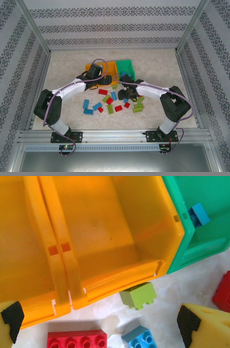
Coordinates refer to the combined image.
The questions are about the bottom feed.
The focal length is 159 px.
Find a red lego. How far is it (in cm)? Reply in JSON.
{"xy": [77, 339], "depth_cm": 16.5}
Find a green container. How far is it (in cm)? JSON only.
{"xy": [209, 184], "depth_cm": 22.7}
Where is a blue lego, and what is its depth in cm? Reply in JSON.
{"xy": [140, 338], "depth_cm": 18.5}
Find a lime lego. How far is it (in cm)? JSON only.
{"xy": [138, 294], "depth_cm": 18.2}
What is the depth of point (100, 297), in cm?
16.6
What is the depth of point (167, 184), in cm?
16.2
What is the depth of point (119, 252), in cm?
21.6
